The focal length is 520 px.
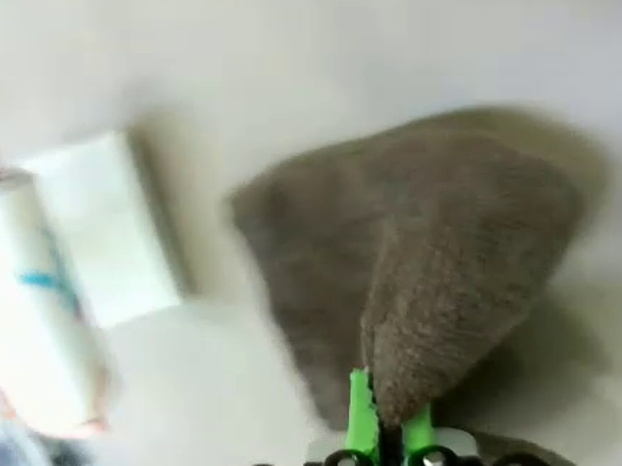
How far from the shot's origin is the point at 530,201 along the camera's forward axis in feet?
0.430

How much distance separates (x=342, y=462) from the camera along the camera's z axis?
9.8 cm

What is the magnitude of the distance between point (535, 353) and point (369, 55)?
116 mm

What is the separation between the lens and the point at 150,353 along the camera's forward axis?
0.379m

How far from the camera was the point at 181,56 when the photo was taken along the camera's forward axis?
229 millimetres

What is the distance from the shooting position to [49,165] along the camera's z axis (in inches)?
10.20

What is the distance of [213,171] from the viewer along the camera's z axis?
0.808 feet

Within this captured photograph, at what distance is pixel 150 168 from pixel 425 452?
228 millimetres

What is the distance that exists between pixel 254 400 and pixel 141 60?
203mm

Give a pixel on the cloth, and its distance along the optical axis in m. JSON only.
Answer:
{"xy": [464, 251], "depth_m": 0.132}

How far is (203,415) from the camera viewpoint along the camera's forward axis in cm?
35.8

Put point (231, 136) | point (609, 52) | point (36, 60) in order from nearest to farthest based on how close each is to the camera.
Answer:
point (609, 52) → point (231, 136) → point (36, 60)

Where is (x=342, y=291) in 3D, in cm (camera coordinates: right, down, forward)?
(1.1, 2.1, 18.5)

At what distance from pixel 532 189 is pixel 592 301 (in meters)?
0.047

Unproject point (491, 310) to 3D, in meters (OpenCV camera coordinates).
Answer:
(0.048, 0.020, 0.133)

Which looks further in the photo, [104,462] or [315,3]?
[104,462]

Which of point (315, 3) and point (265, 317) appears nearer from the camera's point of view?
point (315, 3)

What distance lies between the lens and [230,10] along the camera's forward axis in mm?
200
